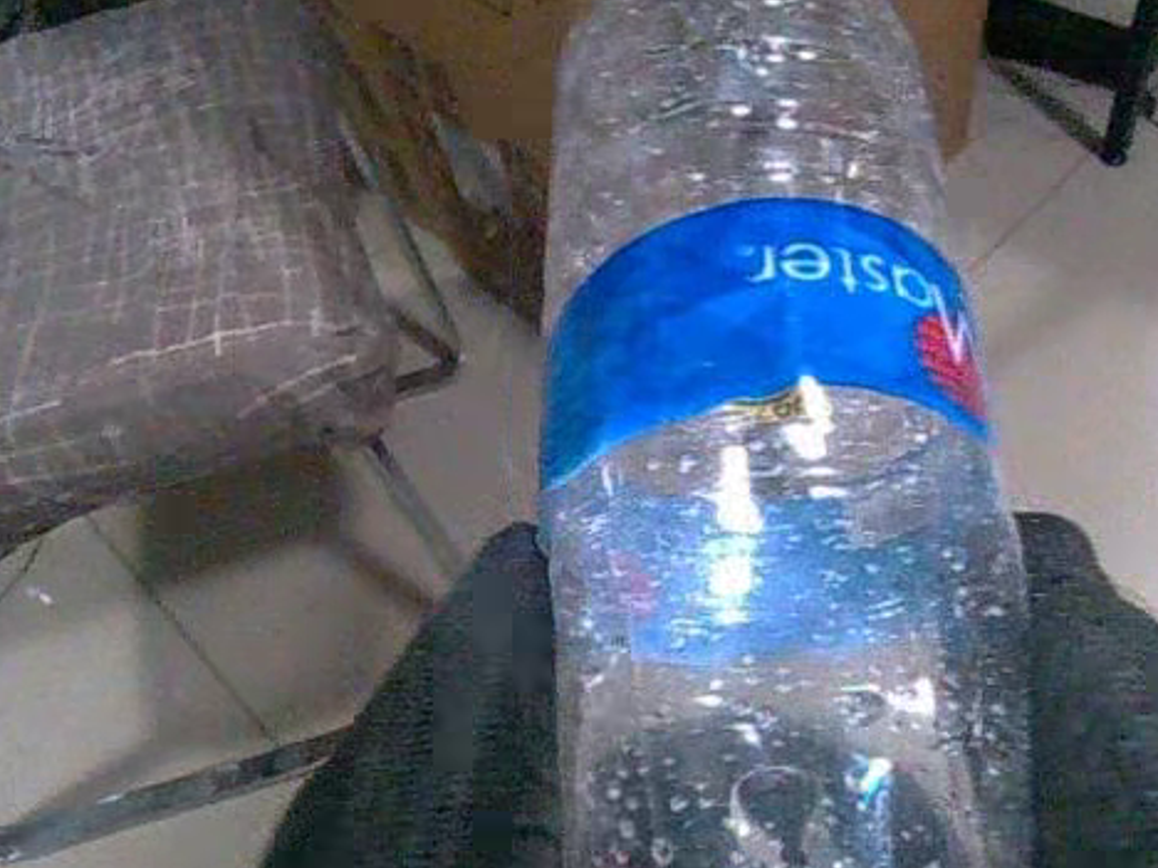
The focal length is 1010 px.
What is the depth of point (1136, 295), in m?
0.894
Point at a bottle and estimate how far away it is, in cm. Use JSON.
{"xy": [775, 520], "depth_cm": 7.6}
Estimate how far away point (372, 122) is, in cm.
91.4
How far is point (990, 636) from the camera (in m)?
0.076
